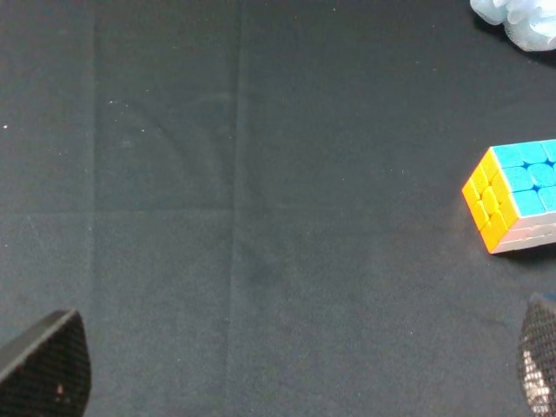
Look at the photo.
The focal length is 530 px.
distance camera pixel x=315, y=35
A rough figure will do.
That's 0.50 meters.
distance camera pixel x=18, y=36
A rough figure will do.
That's 0.48 meters.
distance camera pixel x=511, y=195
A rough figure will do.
That's 0.35 meters.
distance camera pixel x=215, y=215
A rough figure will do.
That's 0.40 meters.
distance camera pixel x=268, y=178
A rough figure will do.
That's 0.41 meters.
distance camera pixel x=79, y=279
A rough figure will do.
That's 0.37 meters.
